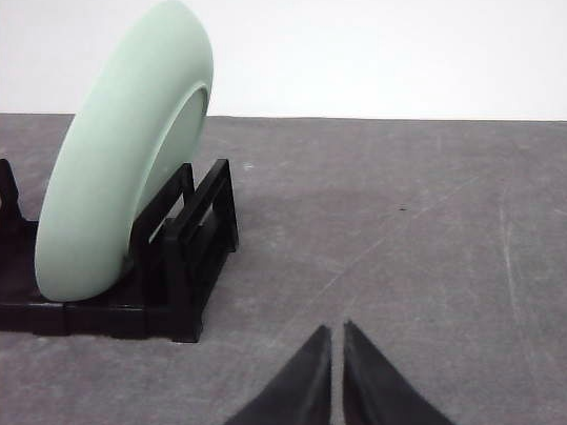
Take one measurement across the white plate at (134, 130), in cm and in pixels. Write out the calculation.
Actual size ≈ 17.1 cm
Opposite edges: (41, 292), (199, 24)
Apparent size = sqrt((199 - 41)^2 + (292 - 24)^2) = 311 px
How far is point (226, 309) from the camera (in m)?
0.33
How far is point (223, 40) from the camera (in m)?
0.67
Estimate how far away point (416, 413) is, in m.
0.08
